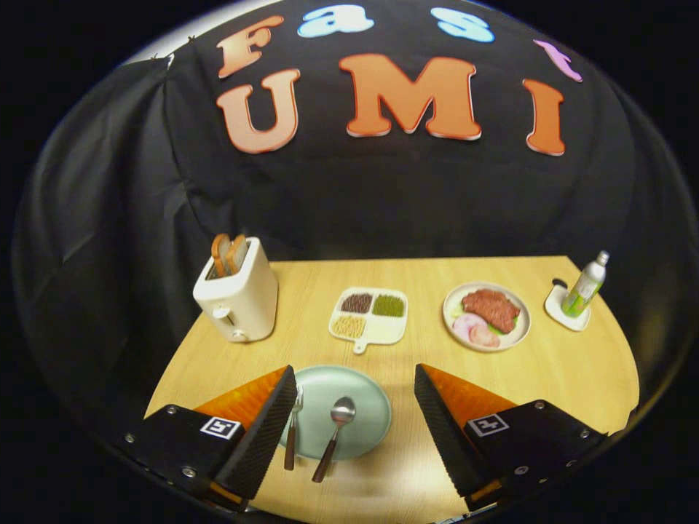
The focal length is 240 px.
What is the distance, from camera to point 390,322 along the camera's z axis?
1.539 ft

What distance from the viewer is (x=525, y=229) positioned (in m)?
0.619

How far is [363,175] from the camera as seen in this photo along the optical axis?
618 mm

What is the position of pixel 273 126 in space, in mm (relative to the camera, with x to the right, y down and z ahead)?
(-217, -439, 547)

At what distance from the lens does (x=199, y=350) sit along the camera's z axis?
1.430 ft

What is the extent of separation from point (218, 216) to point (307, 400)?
29.75 inches

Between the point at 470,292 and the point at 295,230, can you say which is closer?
the point at 470,292

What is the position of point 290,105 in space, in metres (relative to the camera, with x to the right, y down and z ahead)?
(-0.164, -0.490, 0.496)

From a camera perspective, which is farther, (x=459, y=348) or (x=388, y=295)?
(x=388, y=295)

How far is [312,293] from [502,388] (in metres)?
0.503

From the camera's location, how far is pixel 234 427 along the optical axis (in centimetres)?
6.2

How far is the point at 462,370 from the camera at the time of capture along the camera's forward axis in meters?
0.353

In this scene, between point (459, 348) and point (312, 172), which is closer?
point (459, 348)

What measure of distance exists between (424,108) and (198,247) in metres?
0.931

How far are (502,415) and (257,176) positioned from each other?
797mm

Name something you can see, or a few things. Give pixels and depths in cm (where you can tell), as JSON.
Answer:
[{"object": "small white dish", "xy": [558, 306], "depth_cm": 42.0}, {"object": "wooden bench", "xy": [561, 378]}, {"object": "fork", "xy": [293, 429], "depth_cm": 27.1}, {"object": "cream toaster", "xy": [237, 295], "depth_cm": 38.1}, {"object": "spoon", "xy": [333, 437], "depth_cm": 26.4}, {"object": "pale green plate", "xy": [361, 426], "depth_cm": 28.2}]

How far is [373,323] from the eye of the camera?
1.541 feet

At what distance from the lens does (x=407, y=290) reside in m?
0.573
